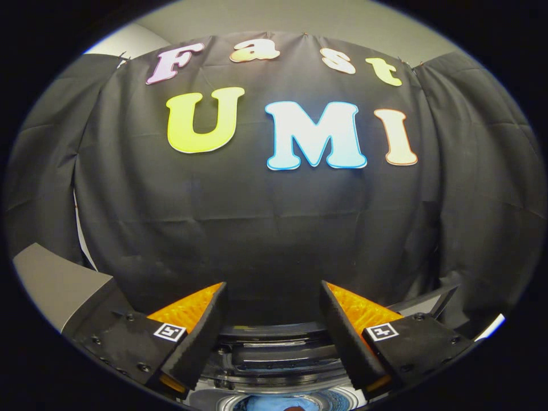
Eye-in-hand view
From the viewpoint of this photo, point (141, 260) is 59.9 cm away.
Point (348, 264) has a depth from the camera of 64.5 cm.
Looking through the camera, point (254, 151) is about 60.8 cm away.
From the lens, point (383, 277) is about 66.0 cm away.
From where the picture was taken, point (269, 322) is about 67.9 cm away.
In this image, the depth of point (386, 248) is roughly 63.7 cm.
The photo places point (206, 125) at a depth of 60.4 cm.
